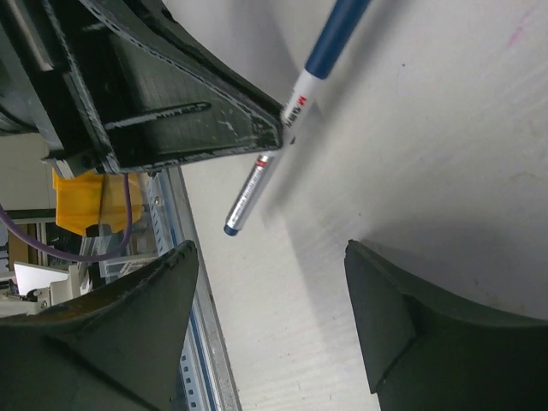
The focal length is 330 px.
In this photo, of the point at 271,196 and the point at 44,74, the more distant one is the point at 271,196.
The range from the camera to the point at 308,116 is 0.17 meters.
The estimated distance from the point at 136,351 to the point at 425,189 is 0.11 meters.
The range offset of the point at 68,128 beyond the point at 136,351 is 0.06 meters.
